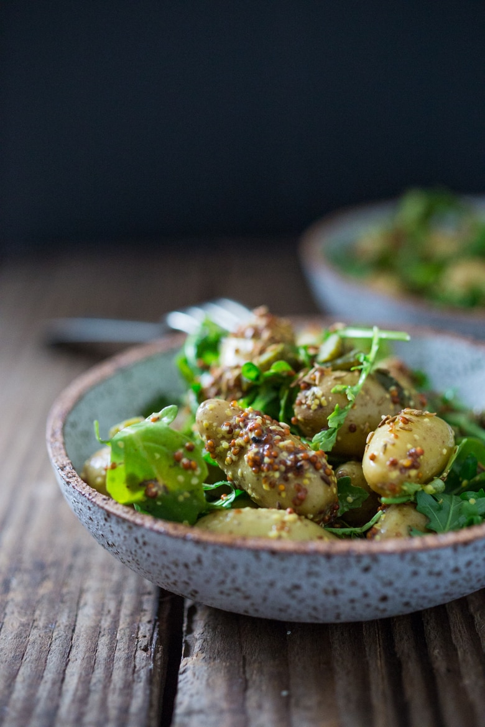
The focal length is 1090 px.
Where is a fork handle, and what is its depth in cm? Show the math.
Location: (101, 330)
Edges: (44, 330), (170, 329)
Size in pixels = √((170 - 44)² + (330 - 329)²) = 126 px
Actual size ≈ 6.7 cm
Distance from the camera = focal length · actual size / size in pixels = 1090 · 6.7 / 126 = 58.0 cm
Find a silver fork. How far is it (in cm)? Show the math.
Location: (145, 329)
Edges: (44, 336), (249, 311)
Size in pixels = √((249 - 44)² + (336 - 311)²) = 207 px
Actual size ≈ 11.0 cm
Distance from the camera = focal length · actual size / size in pixels = 1090 · 11.0 / 207 = 57.9 cm
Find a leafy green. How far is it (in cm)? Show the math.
Location: (353, 389)
Edges: (320, 448), (378, 329)
Size in pixels = √((378 - 320)² + (448 - 329)²) = 132 px
Actual size ≈ 4.6 cm
Distance from the camera = focal length · actual size / size in pixels = 1090 · 4.6 / 132 = 38.0 cm
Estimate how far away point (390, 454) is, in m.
0.35
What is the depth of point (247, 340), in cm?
40.8
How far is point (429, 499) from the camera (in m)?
0.35
